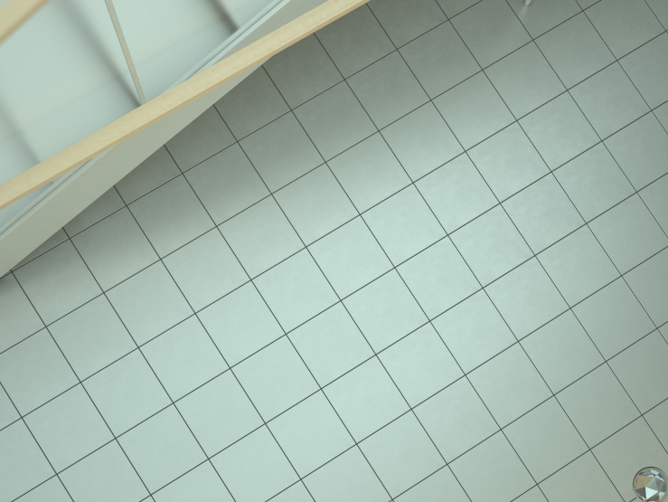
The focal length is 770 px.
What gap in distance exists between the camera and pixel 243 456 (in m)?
3.59

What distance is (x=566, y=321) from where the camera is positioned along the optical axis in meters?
3.91

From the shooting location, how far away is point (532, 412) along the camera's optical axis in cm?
374

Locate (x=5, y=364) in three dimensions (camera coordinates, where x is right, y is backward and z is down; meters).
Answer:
(-1.58, -3.69, 0.53)

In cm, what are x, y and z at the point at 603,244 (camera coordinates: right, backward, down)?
(138, -407, -2)

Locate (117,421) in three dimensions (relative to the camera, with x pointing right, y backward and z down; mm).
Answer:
(-1047, -3623, 800)

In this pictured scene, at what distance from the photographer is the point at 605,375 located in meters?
3.83

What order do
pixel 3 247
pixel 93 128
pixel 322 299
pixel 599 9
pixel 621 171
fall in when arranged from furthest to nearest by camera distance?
pixel 599 9, pixel 621 171, pixel 322 299, pixel 3 247, pixel 93 128

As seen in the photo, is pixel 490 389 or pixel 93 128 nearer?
pixel 93 128

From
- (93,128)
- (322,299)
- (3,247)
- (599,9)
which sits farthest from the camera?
(599,9)

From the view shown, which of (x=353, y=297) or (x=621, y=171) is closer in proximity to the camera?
(x=353, y=297)

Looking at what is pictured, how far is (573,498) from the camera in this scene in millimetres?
3602

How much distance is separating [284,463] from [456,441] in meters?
0.85

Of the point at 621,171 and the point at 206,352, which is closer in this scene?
the point at 206,352

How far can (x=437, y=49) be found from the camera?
4389mm

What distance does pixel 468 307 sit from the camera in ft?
12.8

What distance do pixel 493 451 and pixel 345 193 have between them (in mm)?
1501

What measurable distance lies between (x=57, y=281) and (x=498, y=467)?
235cm

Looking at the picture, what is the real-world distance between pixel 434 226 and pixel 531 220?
50 centimetres

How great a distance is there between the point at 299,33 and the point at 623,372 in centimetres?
219

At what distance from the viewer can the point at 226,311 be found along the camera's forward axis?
3.84 meters

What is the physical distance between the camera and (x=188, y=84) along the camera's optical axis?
3268 mm

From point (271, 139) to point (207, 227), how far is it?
563mm
